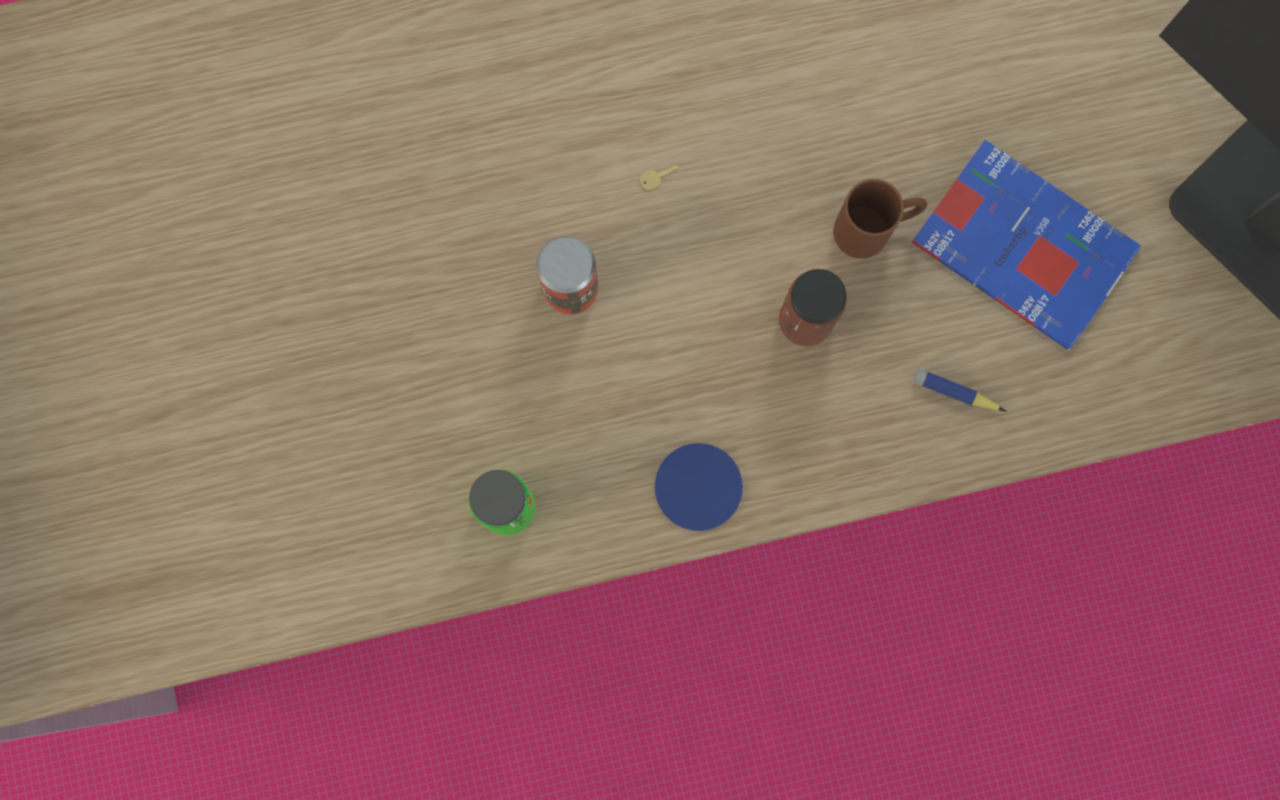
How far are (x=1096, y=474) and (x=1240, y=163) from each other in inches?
37.32

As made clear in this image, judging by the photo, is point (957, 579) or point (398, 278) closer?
point (398, 278)

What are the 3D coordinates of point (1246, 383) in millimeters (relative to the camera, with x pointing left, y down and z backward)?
(-711, -19, -1798)

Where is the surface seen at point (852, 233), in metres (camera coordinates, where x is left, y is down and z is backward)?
(-0.241, -0.189, -1.739)

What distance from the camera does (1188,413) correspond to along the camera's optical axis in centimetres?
179.3

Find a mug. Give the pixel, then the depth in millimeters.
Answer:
(872, 216), 1825 millimeters

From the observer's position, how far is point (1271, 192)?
1823mm

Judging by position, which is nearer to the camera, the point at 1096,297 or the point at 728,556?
the point at 1096,297

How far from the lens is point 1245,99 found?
1679mm

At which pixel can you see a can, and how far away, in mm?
[568, 274], 1694 mm

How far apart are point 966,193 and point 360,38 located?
75.4cm

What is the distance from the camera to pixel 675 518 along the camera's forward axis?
1771mm

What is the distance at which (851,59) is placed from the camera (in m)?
1.859

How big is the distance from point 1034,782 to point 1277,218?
1.203 meters

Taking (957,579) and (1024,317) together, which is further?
(957,579)

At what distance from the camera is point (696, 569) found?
2654mm

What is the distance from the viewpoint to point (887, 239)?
1764 millimetres

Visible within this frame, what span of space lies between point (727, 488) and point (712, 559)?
2.944ft

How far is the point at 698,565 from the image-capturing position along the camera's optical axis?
8.711ft
